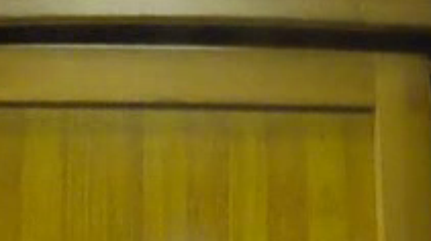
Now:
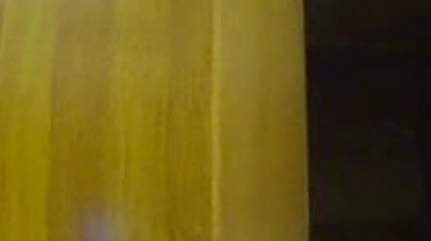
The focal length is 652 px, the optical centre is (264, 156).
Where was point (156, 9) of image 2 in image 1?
[335, 180]
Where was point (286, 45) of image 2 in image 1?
[429, 199]
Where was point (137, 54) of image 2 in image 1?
[327, 215]
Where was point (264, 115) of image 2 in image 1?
out of view
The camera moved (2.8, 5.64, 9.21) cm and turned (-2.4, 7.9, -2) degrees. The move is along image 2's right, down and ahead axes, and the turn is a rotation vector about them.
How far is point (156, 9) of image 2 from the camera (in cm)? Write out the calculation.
Same point in image 1: (335, 180)
Lens distortion: too large to triangulate
Depth ~ 21.0 cm
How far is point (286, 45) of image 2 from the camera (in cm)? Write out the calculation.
Same point in image 1: (429, 199)
Lens distortion: too large to triangulate
Depth ~ 22.3 cm
